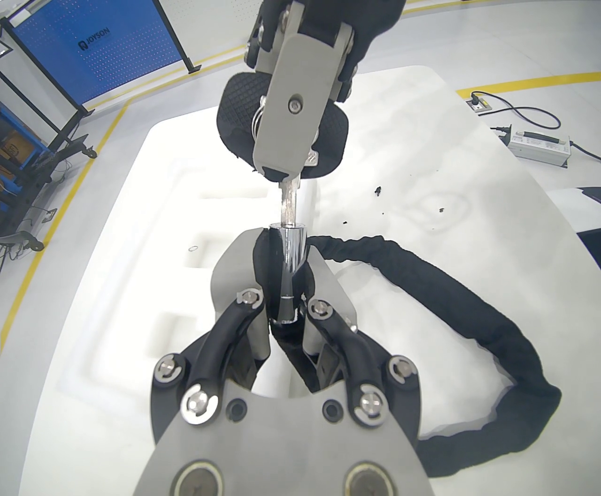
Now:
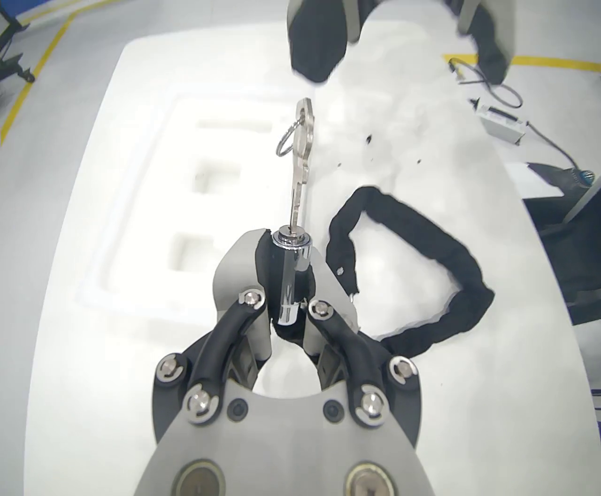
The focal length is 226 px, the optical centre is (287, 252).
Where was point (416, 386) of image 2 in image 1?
on the gripper
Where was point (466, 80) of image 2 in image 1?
[493, 110]
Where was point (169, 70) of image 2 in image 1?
[184, 146]
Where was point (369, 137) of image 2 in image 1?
[378, 189]
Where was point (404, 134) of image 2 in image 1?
[420, 181]
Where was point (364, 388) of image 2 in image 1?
on the gripper
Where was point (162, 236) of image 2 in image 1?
[148, 318]
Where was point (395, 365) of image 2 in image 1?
on the gripper
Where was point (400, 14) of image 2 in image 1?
[413, 60]
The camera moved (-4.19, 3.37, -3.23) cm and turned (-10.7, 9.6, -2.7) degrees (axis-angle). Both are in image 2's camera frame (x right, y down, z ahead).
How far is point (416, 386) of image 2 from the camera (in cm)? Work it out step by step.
Same point in image 1: it moves with the camera, so can't triangulate
Depth by eye ≈ 6.6 cm
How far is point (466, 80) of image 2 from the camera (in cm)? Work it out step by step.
Same point in image 1: (493, 110)
Lens distortion: too large to triangulate
Depth by eye ≈ 116.5 cm
